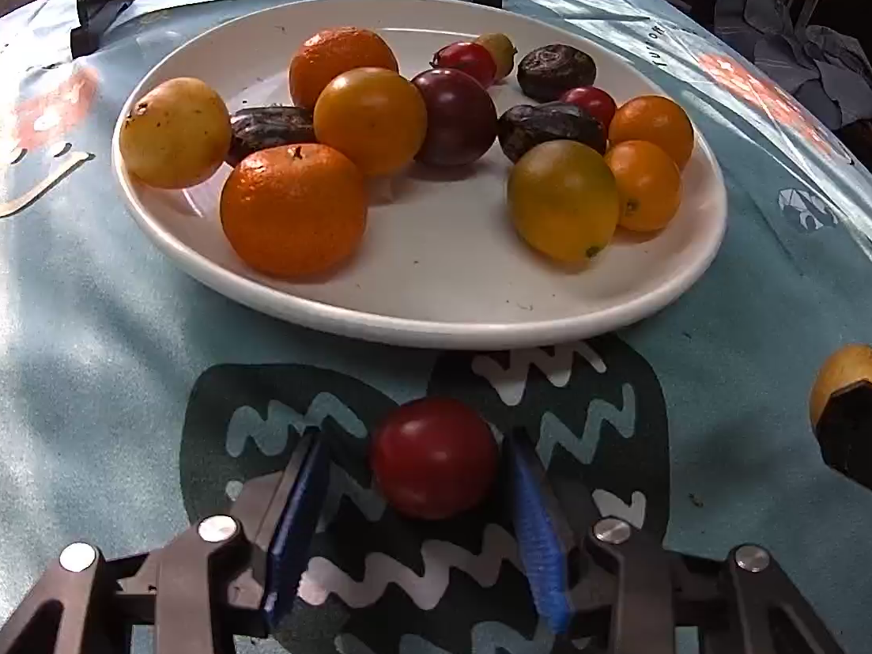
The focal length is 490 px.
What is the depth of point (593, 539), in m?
0.075
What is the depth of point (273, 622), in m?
0.065
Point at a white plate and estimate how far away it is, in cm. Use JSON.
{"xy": [442, 270], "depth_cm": 15.9}
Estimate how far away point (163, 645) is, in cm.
5.0
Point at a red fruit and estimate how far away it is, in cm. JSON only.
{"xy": [463, 56], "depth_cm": 21.6}
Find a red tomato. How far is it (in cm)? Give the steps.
Pixel: (433, 452)
Edges: (376, 478), (493, 437)
Size in the image = sqrt((493 - 376)^2 + (478 - 437)^2) = 124 px
True size: about 2.9 cm
Distance from the camera = focal length * true size / size in the image = 490 * 2.9 / 124 = 11.5 cm
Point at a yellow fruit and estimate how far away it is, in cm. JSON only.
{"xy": [174, 138], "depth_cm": 13.0}
